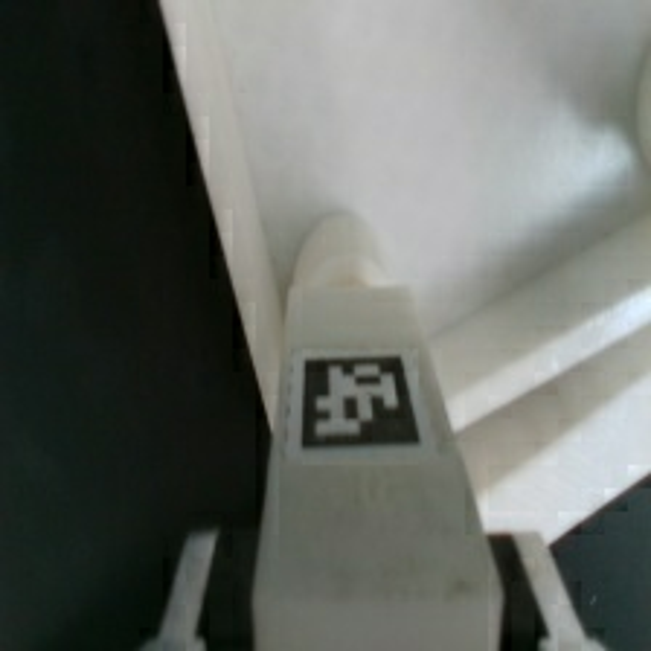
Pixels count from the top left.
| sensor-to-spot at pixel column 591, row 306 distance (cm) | 14.4 |
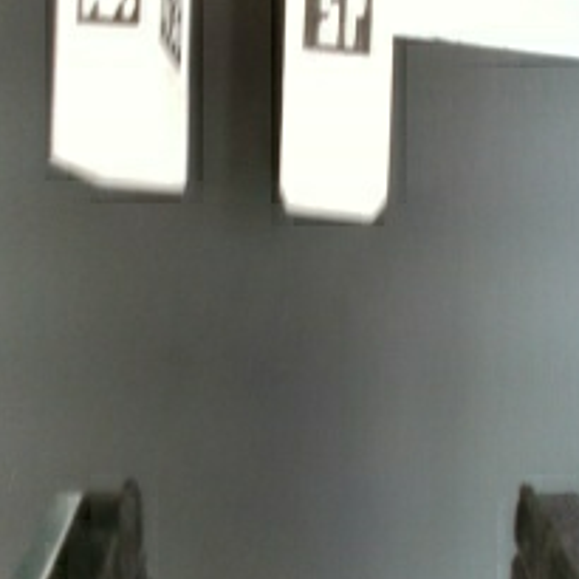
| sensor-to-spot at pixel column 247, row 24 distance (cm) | 15.8 |
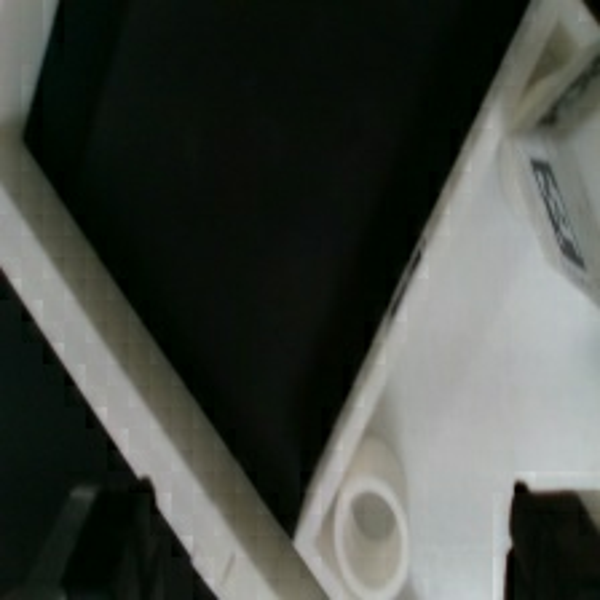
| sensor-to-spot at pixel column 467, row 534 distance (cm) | 20.2 |
